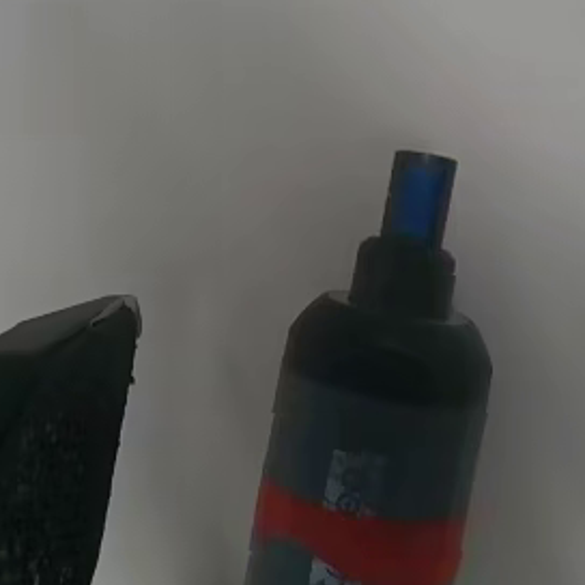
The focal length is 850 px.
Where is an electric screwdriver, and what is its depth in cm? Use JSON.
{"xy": [362, 543], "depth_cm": 12.0}
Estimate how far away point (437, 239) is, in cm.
12.6
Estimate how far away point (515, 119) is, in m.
0.142
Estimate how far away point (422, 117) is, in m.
0.144
